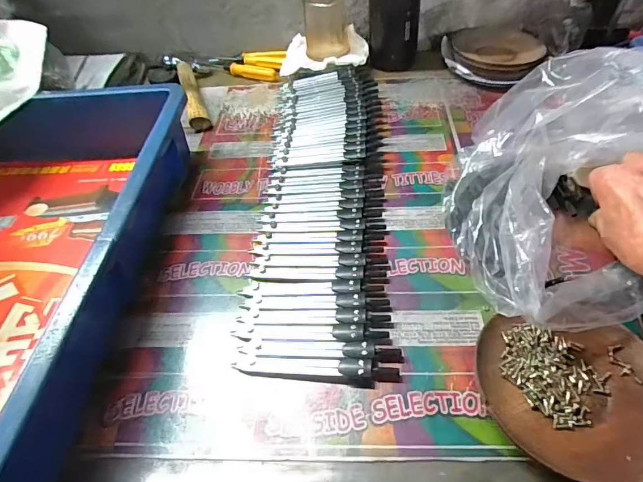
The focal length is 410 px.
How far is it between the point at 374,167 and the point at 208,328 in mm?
226

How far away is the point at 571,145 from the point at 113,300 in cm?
38.5

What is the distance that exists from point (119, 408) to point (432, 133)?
0.392 meters

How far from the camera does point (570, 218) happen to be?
352 mm

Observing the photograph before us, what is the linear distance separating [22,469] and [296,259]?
0.213 metres

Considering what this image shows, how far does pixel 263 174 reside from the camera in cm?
42.9

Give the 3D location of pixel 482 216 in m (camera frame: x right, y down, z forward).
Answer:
(0.127, -0.020, 0.315)

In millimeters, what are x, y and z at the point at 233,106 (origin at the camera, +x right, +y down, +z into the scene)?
(-112, -173, 524)

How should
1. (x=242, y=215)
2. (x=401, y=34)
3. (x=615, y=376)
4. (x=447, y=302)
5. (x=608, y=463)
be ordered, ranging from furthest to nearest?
(x=401, y=34), (x=242, y=215), (x=447, y=302), (x=615, y=376), (x=608, y=463)

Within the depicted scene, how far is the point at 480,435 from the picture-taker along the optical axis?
0.247 meters

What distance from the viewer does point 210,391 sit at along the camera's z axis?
0.929ft

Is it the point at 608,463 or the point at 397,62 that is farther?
the point at 397,62

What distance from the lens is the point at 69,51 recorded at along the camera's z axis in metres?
0.550

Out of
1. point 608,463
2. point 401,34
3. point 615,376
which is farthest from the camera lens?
point 401,34

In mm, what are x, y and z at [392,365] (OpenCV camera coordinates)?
(50, 85, 279)

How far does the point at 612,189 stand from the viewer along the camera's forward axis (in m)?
0.276

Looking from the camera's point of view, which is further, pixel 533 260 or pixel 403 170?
pixel 403 170

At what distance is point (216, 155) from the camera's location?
1.501 feet

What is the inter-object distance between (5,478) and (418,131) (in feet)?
1.437

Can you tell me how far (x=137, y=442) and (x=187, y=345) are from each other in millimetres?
68

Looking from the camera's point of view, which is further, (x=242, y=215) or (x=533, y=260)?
(x=242, y=215)

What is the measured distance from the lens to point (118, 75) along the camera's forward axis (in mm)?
534

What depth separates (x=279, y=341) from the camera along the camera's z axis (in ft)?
0.980
